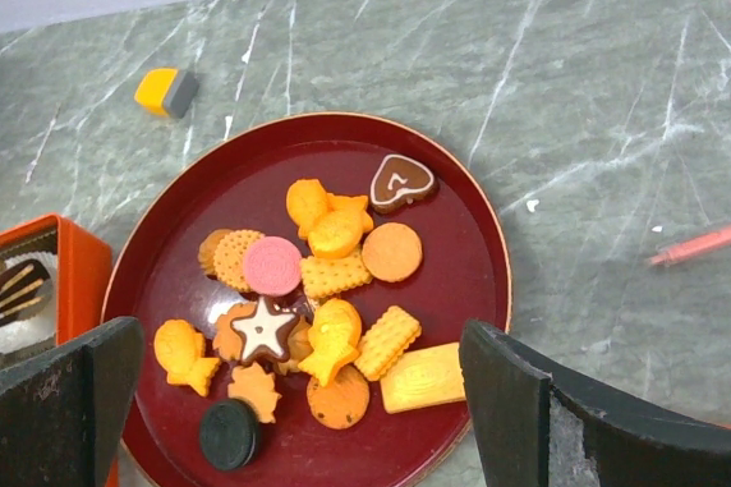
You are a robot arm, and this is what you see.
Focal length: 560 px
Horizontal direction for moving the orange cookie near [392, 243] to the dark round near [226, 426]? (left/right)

left

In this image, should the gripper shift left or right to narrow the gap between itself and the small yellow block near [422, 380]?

right

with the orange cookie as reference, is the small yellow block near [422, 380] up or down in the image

down

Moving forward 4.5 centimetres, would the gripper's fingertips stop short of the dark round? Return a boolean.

true

